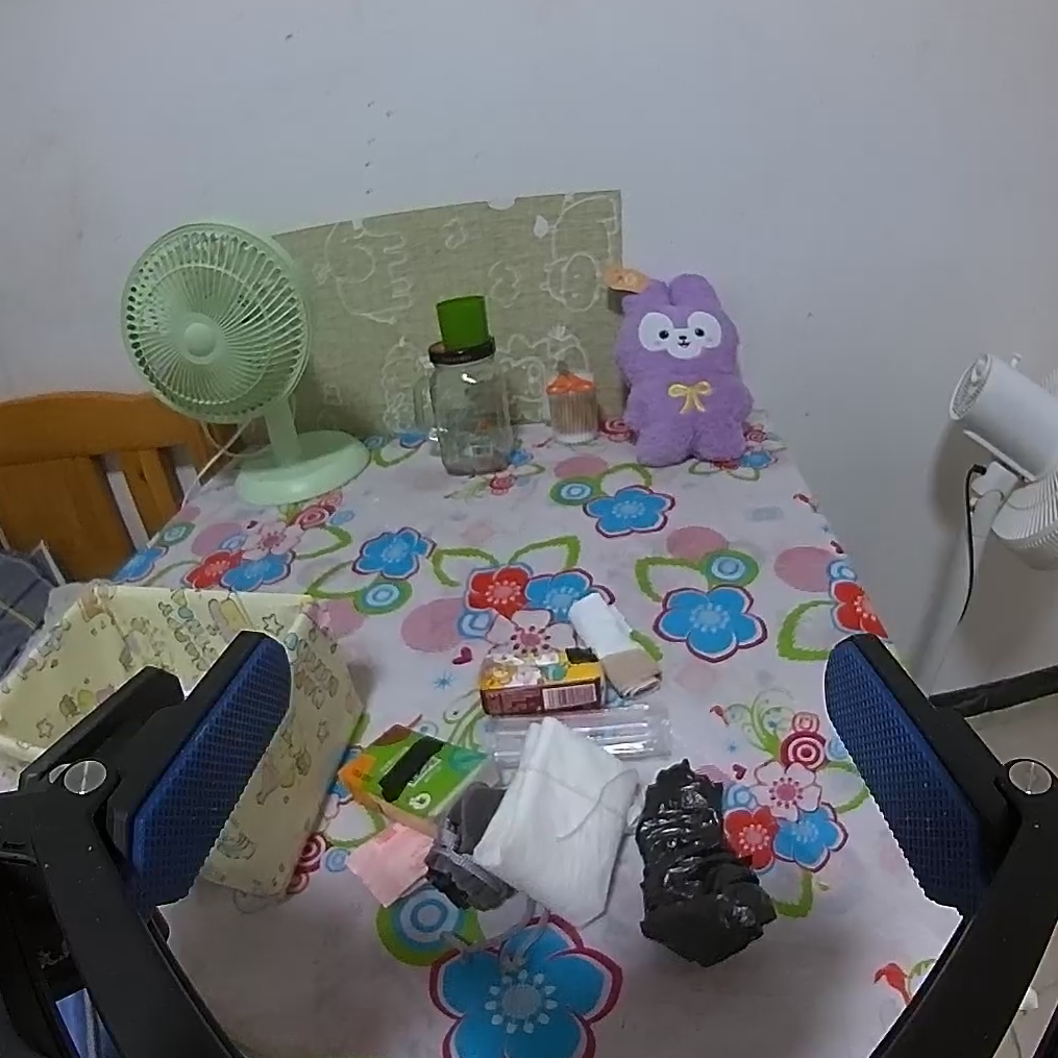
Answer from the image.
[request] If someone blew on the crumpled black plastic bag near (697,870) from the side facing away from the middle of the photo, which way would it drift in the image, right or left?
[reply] left
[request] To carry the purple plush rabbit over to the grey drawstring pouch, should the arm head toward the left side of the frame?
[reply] yes
